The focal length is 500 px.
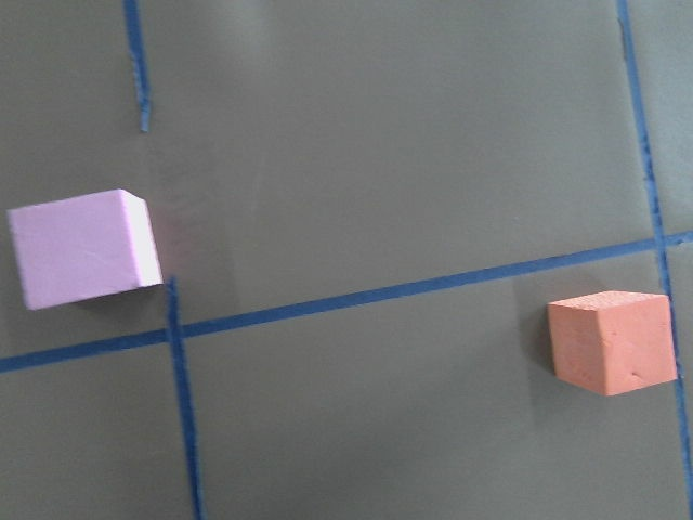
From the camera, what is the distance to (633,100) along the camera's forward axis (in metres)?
0.430

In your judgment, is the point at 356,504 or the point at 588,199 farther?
the point at 588,199

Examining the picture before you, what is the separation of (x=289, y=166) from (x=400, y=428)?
21.6 centimetres

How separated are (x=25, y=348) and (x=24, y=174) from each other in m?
0.118

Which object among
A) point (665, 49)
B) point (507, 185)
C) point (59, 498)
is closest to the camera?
point (59, 498)

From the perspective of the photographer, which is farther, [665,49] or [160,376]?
[665,49]

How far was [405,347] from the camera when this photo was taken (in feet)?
1.277

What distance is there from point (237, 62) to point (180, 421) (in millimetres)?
263

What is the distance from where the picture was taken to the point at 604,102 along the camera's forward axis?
425 mm

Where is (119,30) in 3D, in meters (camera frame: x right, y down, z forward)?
(-0.161, -0.164, 0.355)

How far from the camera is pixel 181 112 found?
361 millimetres

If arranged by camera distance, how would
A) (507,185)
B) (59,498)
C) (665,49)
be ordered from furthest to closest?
(665,49), (507,185), (59,498)

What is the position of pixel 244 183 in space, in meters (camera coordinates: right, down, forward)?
(-0.075, -0.058, 0.369)

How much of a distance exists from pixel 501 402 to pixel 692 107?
0.309 meters

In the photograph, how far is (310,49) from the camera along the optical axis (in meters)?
0.379

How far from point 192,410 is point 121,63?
0.823 ft

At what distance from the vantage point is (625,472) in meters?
0.423

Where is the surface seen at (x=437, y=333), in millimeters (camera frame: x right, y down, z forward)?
(71, 55, 394)

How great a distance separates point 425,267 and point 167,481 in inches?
9.61

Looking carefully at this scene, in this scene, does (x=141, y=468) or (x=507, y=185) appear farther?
(x=507, y=185)

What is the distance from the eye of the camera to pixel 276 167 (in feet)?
1.225

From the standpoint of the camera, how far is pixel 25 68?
13.52 inches

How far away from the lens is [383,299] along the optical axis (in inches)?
15.22
